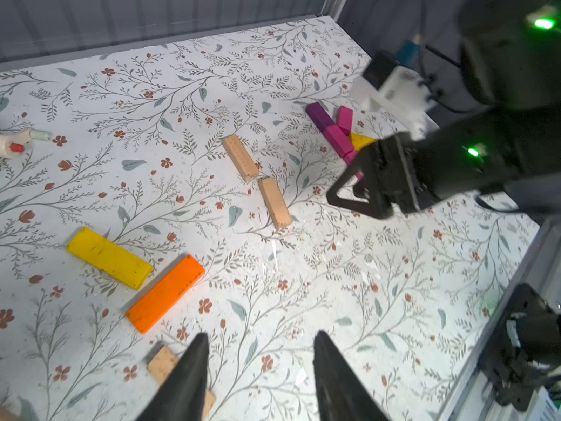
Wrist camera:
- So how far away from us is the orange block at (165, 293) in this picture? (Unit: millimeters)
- 255 millimeters
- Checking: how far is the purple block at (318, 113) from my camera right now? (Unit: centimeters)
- 46.4 centimeters
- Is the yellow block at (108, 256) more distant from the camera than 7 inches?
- yes
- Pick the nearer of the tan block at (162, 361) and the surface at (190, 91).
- the tan block at (162, 361)
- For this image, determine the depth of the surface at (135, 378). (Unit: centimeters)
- 22.7 centimeters
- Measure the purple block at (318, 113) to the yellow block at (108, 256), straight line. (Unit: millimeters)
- 408 millimeters
